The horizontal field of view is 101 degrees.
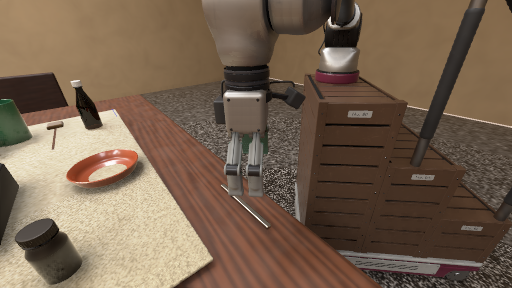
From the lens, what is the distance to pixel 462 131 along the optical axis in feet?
7.85

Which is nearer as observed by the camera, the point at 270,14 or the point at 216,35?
the point at 270,14

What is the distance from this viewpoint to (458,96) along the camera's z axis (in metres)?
2.75

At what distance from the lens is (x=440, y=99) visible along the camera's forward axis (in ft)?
2.04

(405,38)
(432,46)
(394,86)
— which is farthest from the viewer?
(394,86)

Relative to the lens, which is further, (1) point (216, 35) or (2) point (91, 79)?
(2) point (91, 79)

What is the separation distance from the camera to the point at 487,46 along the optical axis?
2.43 metres

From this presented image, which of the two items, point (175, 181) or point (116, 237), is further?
point (175, 181)

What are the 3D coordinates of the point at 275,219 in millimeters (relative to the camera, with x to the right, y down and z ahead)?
(35, 134, 376)

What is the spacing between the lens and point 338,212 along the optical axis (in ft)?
2.87

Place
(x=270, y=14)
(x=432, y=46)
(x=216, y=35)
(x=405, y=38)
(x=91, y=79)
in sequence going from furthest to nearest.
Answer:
(x=91, y=79)
(x=405, y=38)
(x=432, y=46)
(x=216, y=35)
(x=270, y=14)

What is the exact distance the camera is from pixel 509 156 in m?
1.92

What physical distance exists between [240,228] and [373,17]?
3980 mm

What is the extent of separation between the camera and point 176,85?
15.260 feet

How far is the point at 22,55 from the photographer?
312.4 cm

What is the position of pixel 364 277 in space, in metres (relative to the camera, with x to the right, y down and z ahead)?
(0.146, 0.180, 0.285)

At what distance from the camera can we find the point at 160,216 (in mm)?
376

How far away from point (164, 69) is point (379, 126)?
4607mm

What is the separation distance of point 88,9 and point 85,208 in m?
4.43

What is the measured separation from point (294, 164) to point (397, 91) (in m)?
2.52

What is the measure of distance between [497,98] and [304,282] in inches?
143.00

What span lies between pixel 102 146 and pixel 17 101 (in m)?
1.12

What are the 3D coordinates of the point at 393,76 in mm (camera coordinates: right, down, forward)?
(2122, -1042, 3262)
